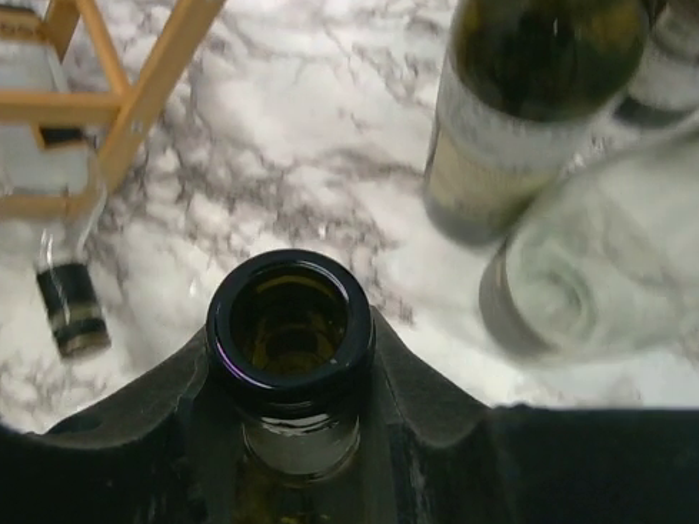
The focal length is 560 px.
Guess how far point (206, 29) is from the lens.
About 28.2 centimeters from the camera.

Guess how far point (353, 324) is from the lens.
About 11.3 centimeters from the camera.

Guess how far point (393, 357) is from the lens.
About 10.3 centimeters from the camera.

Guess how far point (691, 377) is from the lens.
About 35.7 centimeters from the camera.

